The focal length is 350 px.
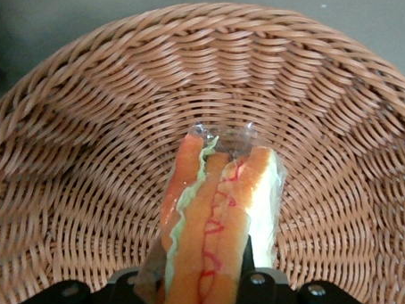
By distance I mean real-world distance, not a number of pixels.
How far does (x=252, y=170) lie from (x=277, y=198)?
0.02 meters

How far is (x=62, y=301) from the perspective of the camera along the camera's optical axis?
0.357 feet

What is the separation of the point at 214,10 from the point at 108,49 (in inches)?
2.27

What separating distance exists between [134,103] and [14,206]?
0.295ft

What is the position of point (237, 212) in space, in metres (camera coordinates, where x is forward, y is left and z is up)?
(0.144, -0.015, -0.025)

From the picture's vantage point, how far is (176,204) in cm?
15.3

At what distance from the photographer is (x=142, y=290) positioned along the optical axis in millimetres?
115

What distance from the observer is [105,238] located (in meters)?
0.23

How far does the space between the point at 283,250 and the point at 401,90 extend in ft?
0.39

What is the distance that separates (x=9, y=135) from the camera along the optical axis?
185 millimetres

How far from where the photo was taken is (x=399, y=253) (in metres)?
0.21

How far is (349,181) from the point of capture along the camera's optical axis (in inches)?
8.65

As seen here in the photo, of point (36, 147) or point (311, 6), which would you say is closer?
point (36, 147)

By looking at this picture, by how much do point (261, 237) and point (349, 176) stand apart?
10.1 cm

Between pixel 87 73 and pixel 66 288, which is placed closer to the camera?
pixel 66 288

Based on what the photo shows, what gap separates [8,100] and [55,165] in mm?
50

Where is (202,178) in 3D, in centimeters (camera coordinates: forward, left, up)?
(16.6, 0.0, -1.3)

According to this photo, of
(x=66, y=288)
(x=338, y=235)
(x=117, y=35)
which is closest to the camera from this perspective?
(x=66, y=288)

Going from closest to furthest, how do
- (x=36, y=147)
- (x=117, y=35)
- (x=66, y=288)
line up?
1. (x=66, y=288)
2. (x=117, y=35)
3. (x=36, y=147)

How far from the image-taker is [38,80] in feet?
0.59

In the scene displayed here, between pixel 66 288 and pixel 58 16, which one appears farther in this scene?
pixel 58 16

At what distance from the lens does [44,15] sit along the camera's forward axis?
0.23 meters

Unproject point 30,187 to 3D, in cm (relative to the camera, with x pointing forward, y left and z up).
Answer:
(21.0, 9.9, -2.1)
